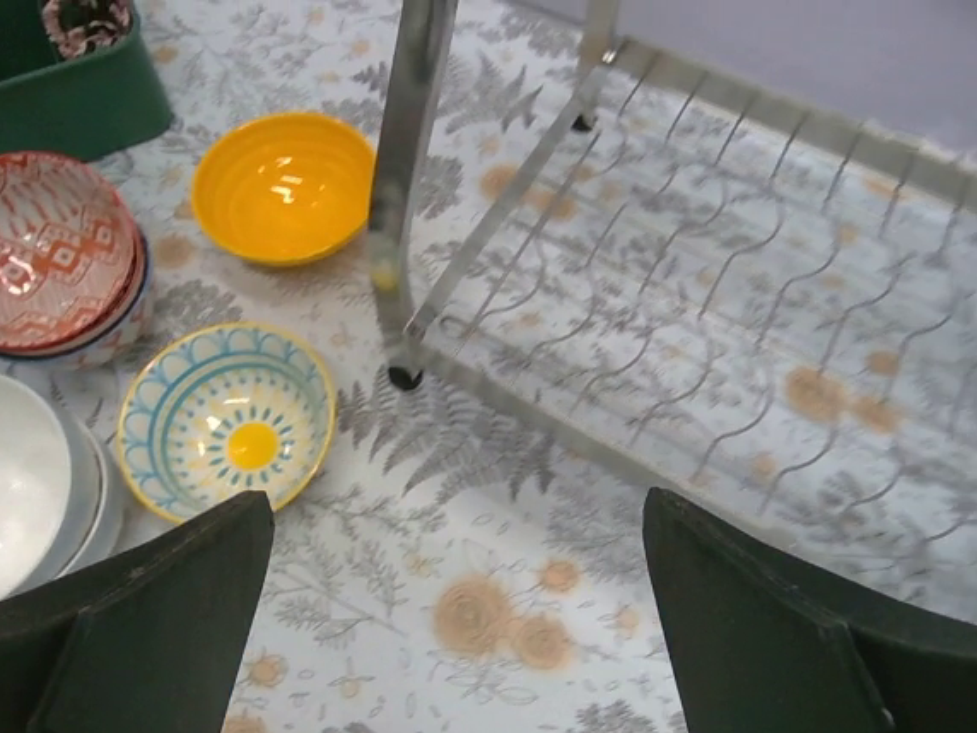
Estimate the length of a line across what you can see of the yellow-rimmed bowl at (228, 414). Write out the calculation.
True size: about 12.2 cm
Opposite edges: (116, 433), (335, 406)
Apparent size = sqrt((335 - 116)^2 + (433 - 406)^2) = 221 px
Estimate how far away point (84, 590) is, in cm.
8.8
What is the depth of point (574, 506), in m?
0.407
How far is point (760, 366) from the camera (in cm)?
44.3
